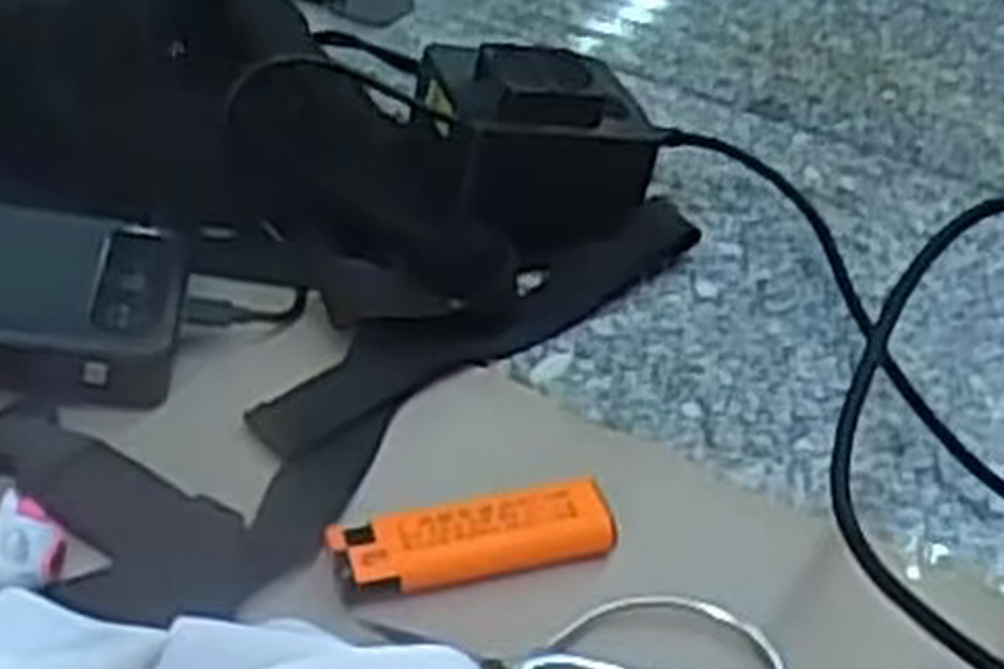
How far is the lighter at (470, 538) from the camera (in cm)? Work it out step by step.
Edge pixels: (335, 571), (613, 515)
True size ~ 8.1 cm
Size in the image = sqrt((613 - 335)**2 + (571 - 515)**2) = 284 px
Focal length ~ 1560 px
Depth = focal length * true size / size in the image = 1560 * 8.1 / 284 = 44.5 cm
